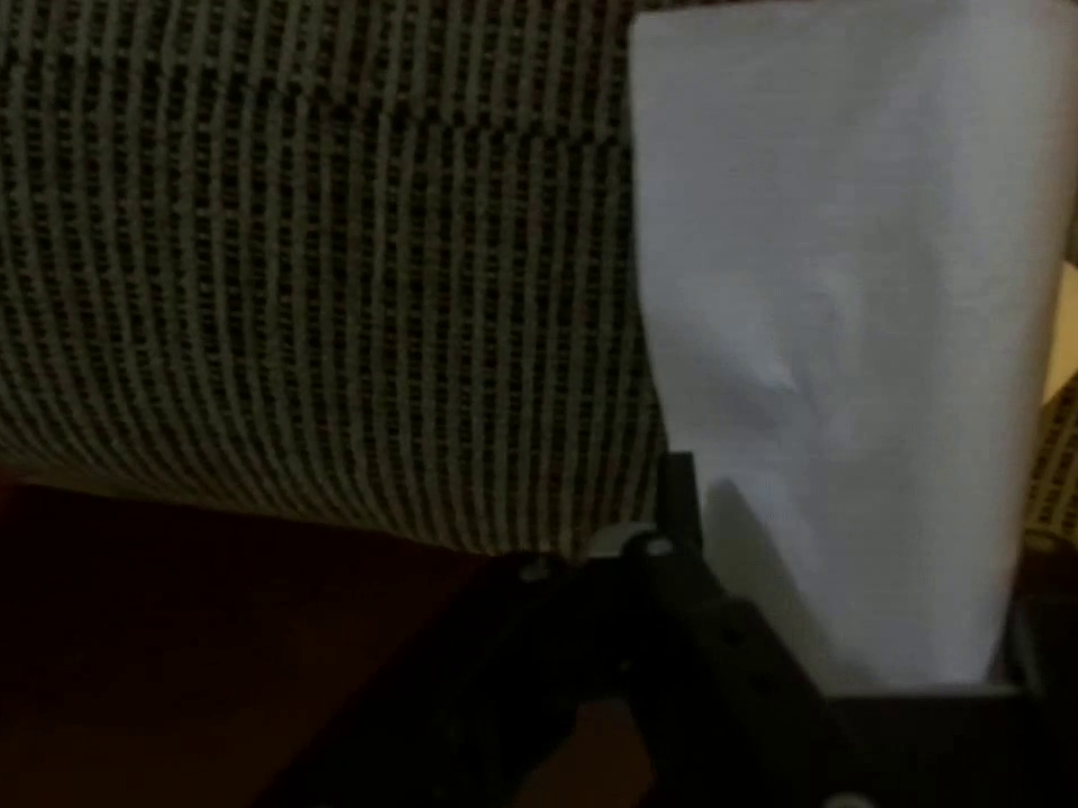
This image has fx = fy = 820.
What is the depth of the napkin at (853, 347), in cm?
13.9
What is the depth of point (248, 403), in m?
0.17
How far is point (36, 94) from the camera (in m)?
0.15
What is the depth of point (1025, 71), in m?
0.12
